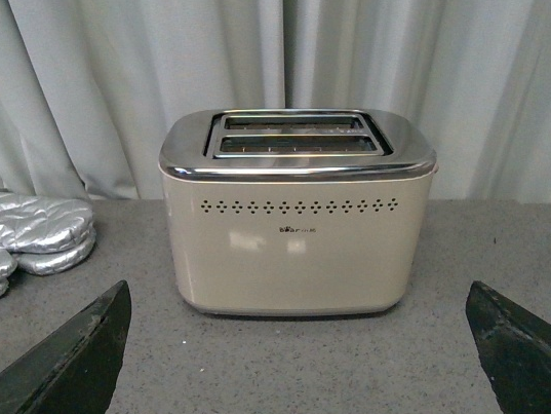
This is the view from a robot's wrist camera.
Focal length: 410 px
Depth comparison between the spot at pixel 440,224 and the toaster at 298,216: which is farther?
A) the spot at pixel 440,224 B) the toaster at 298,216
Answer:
A)
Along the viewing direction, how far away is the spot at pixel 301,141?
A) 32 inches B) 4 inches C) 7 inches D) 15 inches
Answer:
D)
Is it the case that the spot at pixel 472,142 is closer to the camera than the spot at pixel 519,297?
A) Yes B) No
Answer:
B)
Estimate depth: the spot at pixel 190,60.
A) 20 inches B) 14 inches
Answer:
A)
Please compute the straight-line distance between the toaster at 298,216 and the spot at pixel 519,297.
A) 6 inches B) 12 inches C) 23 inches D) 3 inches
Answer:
B)
